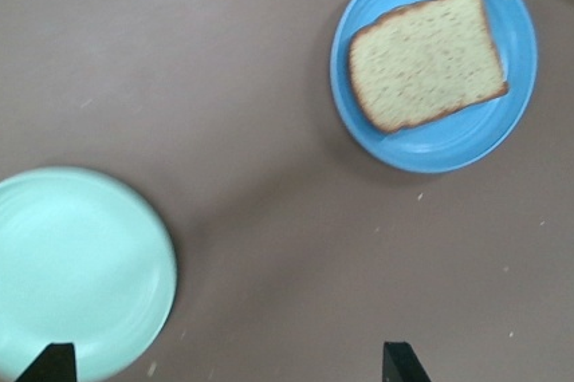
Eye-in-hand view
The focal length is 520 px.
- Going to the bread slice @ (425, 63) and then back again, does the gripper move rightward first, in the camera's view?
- Yes
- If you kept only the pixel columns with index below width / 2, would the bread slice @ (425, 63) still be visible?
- No
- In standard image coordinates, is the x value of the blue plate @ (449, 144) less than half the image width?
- No
